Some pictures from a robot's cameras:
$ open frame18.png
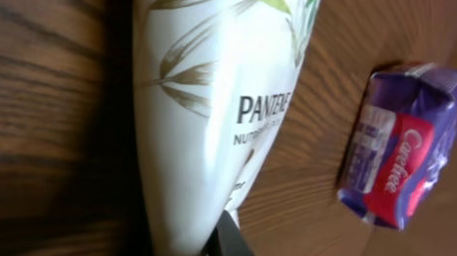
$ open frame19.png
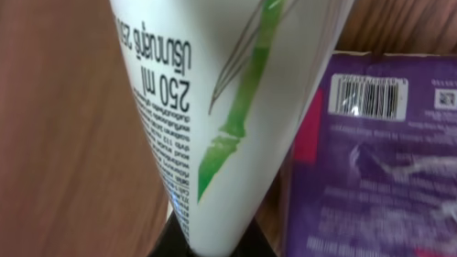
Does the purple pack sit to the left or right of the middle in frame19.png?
right
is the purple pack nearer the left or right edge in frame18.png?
right
